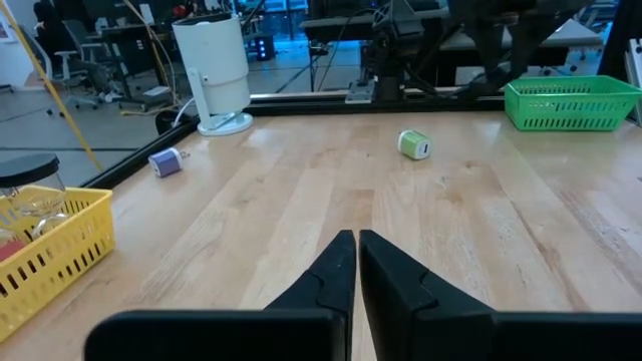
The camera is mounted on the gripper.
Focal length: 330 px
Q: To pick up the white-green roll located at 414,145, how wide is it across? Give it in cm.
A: Roughly 4.2 centimetres.
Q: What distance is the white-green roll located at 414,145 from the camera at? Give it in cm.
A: Looks like 42.1 centimetres.
